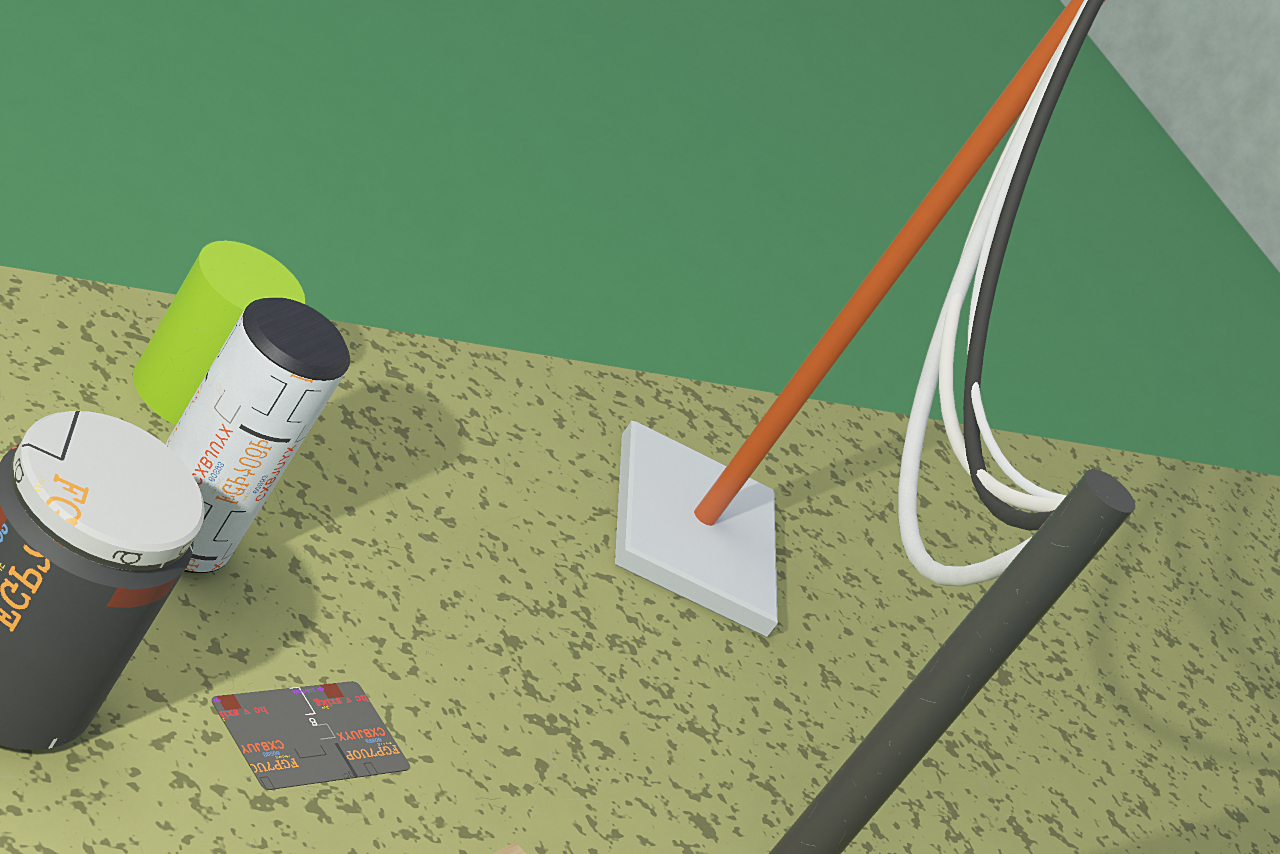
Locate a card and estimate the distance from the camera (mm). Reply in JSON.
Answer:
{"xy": [310, 734], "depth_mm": 1240}

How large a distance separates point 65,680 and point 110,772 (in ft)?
0.21

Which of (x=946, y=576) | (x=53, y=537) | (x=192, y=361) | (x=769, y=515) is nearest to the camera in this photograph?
(x=53, y=537)

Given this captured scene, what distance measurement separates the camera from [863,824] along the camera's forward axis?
3.835 ft

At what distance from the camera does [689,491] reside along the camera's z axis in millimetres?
1538

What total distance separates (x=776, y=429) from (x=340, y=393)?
0.23 meters

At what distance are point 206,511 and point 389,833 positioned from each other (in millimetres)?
169

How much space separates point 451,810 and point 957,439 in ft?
0.94

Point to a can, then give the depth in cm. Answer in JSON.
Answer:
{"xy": [255, 416], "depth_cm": 122.3}

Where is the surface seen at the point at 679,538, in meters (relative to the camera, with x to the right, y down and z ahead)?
(0.022, 0.061, 1.497)

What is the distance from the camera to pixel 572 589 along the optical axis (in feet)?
4.71

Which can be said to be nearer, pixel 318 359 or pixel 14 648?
pixel 14 648

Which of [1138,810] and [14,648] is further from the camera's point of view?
[1138,810]

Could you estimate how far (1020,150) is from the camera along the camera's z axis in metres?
1.34

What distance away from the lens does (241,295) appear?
1329 mm

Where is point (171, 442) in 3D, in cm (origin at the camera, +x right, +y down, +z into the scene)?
(-21.4, 0.7, 125.6)

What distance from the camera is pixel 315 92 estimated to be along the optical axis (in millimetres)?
3032

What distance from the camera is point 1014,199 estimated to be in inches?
51.70

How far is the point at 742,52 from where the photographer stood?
3.74m
